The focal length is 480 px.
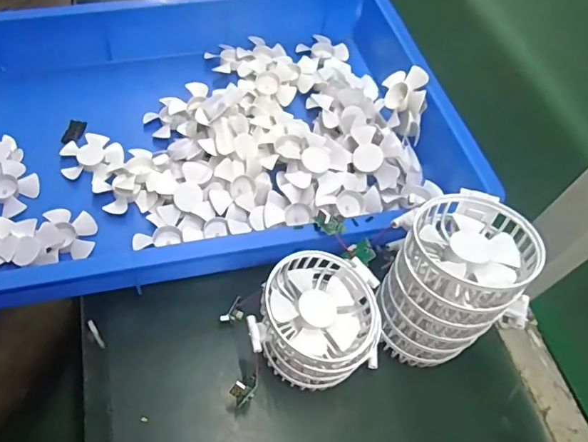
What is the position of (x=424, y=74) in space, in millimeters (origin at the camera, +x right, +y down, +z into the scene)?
(139, -159, 559)

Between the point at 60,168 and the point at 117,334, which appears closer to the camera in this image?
the point at 117,334

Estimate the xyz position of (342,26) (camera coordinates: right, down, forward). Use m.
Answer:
(0.061, -0.265, 0.681)

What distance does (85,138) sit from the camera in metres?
0.53

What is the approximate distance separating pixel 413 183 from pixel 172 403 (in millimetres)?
337

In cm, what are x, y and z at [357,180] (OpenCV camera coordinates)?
(6.3, -4.2, 52.2)

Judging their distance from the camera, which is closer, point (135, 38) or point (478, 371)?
point (478, 371)

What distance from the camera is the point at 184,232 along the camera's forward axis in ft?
1.57

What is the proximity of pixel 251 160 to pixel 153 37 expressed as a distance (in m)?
0.24

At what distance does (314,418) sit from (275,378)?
0.05 m

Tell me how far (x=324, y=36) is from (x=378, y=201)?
29.0cm

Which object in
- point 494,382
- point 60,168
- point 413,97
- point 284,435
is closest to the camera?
point 284,435

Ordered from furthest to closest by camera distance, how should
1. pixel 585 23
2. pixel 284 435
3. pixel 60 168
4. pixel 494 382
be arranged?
1. pixel 585 23
2. pixel 60 168
3. pixel 494 382
4. pixel 284 435

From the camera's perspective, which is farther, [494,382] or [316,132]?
[316,132]

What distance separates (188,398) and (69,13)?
46.7 centimetres

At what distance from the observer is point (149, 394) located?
411mm

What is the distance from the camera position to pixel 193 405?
415 millimetres

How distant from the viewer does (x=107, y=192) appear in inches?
19.67

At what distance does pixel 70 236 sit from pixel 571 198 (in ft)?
1.46

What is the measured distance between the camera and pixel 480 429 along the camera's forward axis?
44.0cm

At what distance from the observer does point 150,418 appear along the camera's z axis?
0.40 metres

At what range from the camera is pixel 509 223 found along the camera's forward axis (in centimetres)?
39.6

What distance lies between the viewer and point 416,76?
565 millimetres
